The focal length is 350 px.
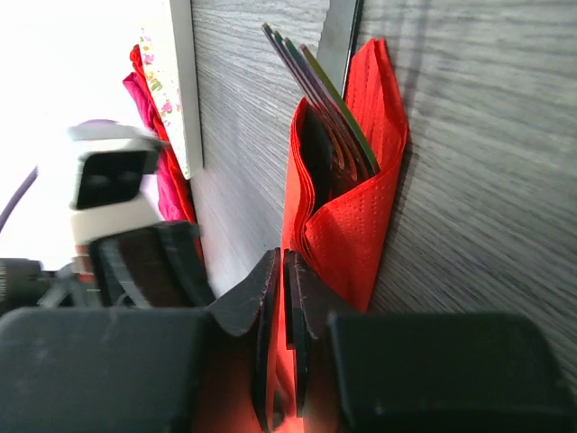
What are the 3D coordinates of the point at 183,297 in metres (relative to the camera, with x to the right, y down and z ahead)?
(-0.058, 0.044, 0.191)

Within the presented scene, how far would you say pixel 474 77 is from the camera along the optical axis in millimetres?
67

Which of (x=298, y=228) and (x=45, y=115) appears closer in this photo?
(x=298, y=228)

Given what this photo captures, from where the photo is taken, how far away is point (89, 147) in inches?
6.84

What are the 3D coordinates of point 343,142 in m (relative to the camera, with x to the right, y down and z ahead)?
(0.016, -0.022, 0.104)

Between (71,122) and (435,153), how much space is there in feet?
2.120

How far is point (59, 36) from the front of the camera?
0.511 meters

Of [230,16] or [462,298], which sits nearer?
[462,298]

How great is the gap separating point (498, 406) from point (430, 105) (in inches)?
2.57

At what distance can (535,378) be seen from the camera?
0.030 meters

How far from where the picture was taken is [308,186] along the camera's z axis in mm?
118

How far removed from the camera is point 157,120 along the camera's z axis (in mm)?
418

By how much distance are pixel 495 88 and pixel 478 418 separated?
2.27 inches

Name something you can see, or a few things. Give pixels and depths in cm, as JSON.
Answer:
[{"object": "napkin", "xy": [352, 225], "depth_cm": 10.4}]

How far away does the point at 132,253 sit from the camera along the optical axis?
0.183m

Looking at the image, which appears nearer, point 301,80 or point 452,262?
point 452,262

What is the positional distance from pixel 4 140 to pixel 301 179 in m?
0.633

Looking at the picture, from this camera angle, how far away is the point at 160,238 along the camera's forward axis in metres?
0.199
